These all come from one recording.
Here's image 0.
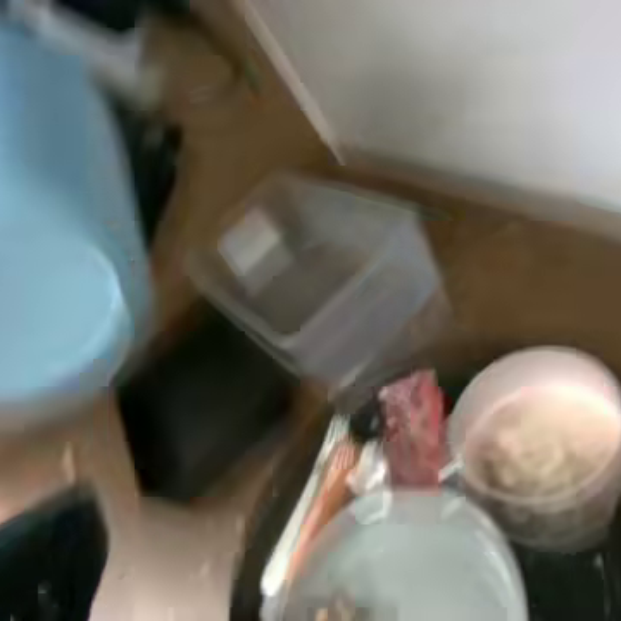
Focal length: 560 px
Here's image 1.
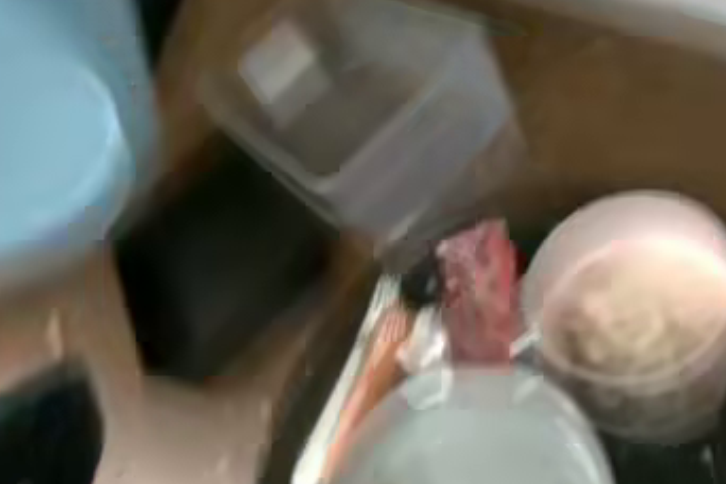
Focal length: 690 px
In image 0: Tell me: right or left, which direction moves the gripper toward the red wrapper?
right
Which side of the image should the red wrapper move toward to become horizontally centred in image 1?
left
